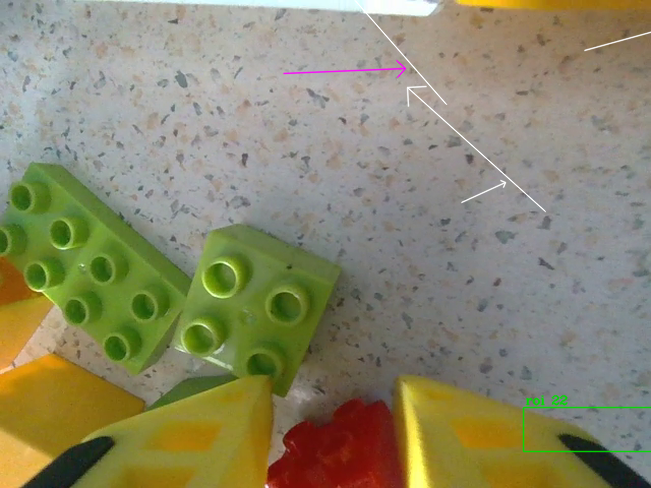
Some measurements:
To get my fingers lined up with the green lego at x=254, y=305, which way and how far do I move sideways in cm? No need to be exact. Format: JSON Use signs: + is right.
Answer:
{"right_cm": -2}
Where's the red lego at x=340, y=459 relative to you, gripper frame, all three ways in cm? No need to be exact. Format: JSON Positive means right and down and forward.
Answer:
{"right_cm": 0, "down_cm": 1, "forward_cm": -1}
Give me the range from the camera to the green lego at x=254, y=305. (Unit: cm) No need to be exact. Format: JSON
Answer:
{"value_cm": 9}
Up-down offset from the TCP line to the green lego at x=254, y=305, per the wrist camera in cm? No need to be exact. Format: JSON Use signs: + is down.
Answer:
{"down_cm": -2}
